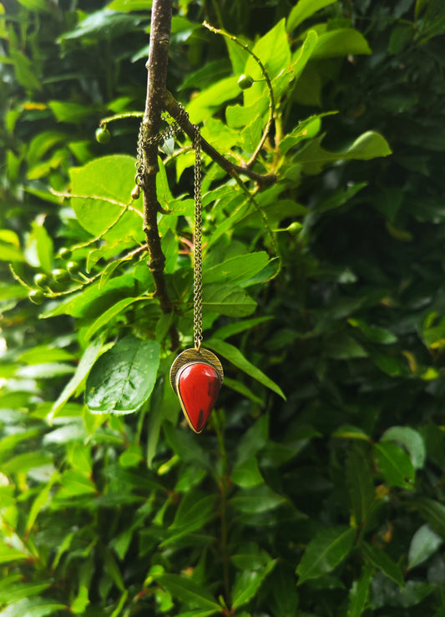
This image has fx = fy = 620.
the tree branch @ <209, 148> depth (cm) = 26.5
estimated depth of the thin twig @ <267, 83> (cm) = 27.4
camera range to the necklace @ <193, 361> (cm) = 27.0
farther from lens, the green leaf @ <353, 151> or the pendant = green leaf
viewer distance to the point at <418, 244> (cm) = 44.1
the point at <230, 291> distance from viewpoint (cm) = 28.3
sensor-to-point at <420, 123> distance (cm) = 40.9
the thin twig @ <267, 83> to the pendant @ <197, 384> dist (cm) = 13.5
